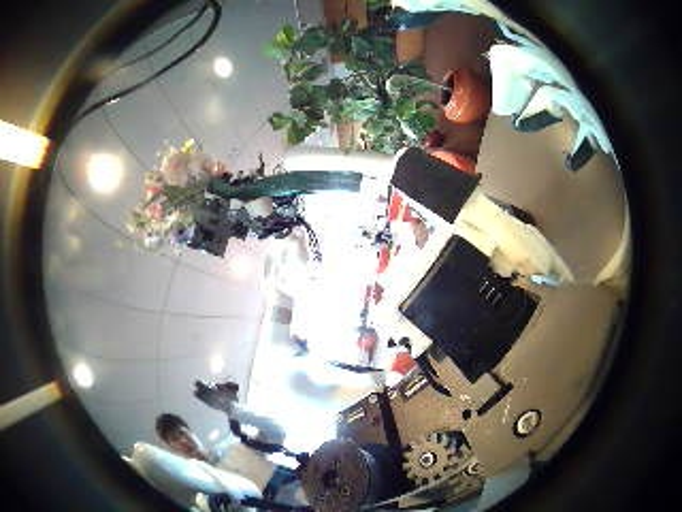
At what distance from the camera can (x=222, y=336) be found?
1.713 metres

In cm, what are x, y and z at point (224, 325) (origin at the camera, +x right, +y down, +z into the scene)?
(-149.4, 98.1, 176.2)

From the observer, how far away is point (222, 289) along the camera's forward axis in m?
1.730

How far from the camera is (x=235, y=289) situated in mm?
1961

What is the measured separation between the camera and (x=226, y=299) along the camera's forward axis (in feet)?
5.932

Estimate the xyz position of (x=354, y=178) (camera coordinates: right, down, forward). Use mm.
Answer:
(29, -116, 238)

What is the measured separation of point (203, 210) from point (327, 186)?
23.0cm

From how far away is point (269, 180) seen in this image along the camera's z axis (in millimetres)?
252

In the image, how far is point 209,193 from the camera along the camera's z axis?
0.252 meters

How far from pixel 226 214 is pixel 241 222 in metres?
0.032

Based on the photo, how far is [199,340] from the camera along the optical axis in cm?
133.0

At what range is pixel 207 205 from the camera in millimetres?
239

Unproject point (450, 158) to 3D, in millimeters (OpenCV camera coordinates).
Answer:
(1137, -926, 1233)

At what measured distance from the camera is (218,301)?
65.42 inches

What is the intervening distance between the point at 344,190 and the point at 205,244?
25.5cm
